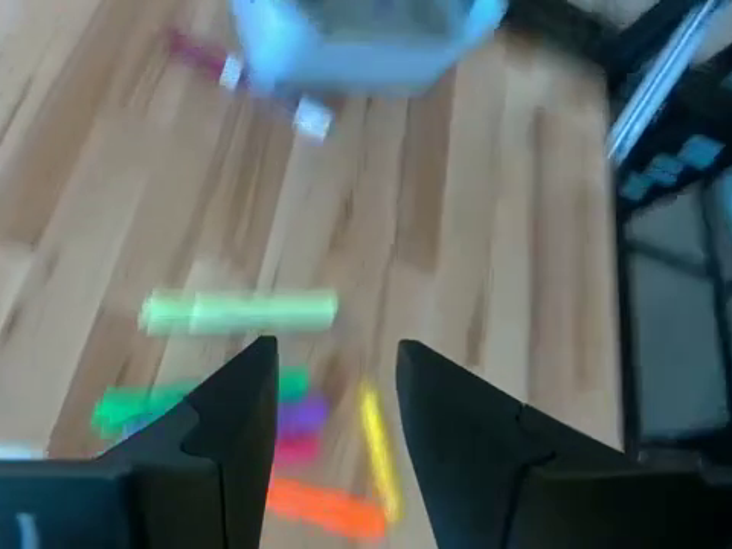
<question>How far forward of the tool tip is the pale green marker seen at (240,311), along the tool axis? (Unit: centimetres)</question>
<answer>18.7</answer>
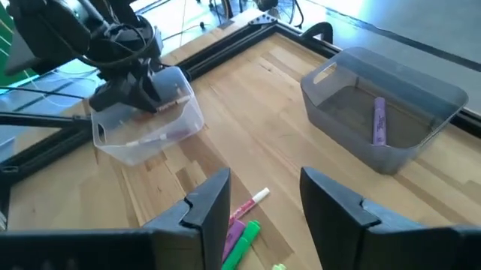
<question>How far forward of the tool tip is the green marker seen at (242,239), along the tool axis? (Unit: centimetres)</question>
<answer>16.6</answer>
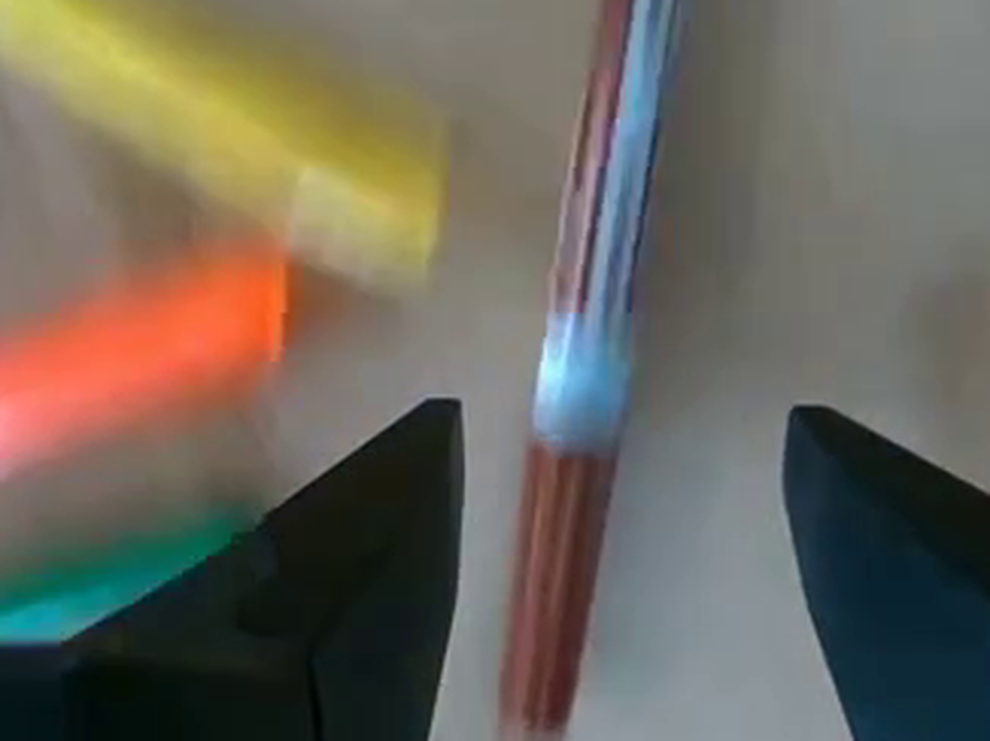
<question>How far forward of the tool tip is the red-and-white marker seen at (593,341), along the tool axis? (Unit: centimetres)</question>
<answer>1.5</answer>
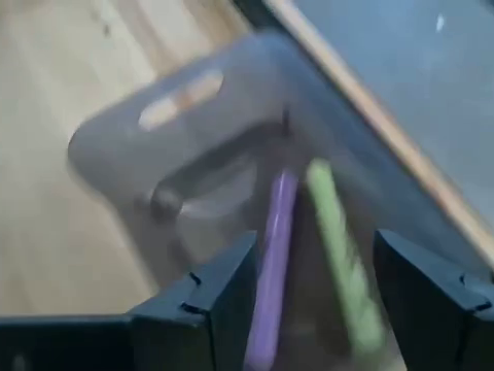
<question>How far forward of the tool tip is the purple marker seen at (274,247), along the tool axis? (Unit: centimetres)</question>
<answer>8.8</answer>
